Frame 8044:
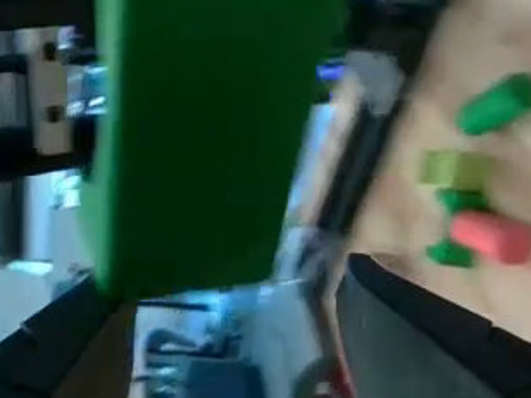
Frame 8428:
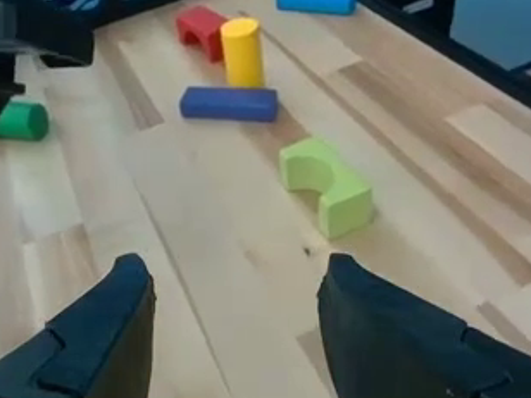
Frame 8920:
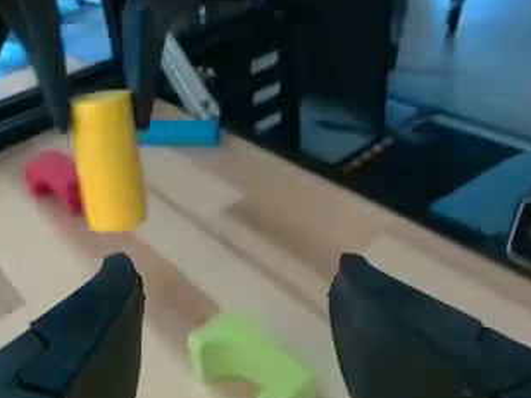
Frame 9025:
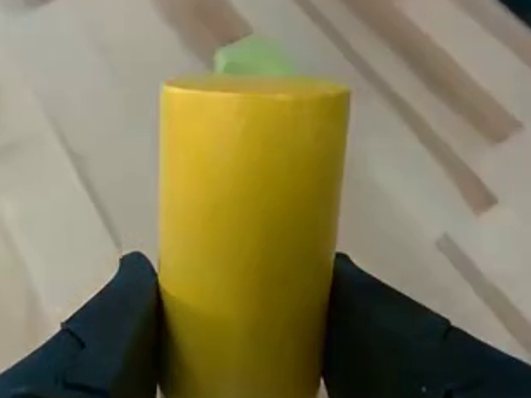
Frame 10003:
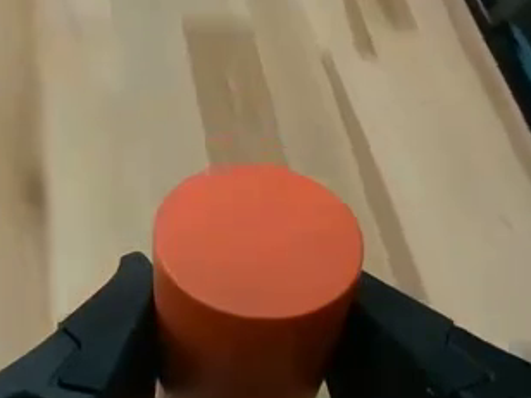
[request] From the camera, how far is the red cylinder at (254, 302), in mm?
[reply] Looks like 72 mm.
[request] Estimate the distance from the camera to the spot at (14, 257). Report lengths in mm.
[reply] It's roughly 246 mm from the lens.
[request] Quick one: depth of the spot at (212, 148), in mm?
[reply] Roughly 311 mm from the viewpoint.
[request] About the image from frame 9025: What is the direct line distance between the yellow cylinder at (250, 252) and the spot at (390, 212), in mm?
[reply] Looks like 213 mm.
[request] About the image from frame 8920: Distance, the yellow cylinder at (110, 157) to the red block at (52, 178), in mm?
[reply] About 196 mm apart.
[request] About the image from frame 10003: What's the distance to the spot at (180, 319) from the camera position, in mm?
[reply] Close to 76 mm.
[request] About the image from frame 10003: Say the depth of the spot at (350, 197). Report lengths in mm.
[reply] Estimated at 327 mm.
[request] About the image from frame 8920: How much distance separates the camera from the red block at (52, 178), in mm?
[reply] Around 408 mm.
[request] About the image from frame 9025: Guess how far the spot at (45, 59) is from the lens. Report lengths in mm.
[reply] I'd say 318 mm.
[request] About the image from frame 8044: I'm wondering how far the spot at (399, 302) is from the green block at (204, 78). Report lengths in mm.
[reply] ~44 mm
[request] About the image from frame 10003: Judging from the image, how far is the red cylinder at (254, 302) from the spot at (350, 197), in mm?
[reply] Around 260 mm, point to point.
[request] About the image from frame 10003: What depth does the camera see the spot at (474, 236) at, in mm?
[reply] Roughly 344 mm from the viewpoint.
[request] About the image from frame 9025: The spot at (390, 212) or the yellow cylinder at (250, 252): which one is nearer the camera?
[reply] the yellow cylinder at (250, 252)
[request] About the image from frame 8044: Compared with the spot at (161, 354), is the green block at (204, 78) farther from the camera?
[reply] No
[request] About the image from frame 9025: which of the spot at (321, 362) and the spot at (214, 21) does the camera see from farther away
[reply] The spot at (214, 21) is further away.
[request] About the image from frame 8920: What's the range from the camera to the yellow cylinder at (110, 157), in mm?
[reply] Close to 237 mm.
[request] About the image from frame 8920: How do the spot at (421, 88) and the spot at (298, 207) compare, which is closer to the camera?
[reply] The closer one is the spot at (298, 207).
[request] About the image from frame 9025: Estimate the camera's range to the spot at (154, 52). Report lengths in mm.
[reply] About 326 mm.
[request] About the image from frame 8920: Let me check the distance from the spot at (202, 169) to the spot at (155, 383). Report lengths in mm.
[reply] I'd say 208 mm.
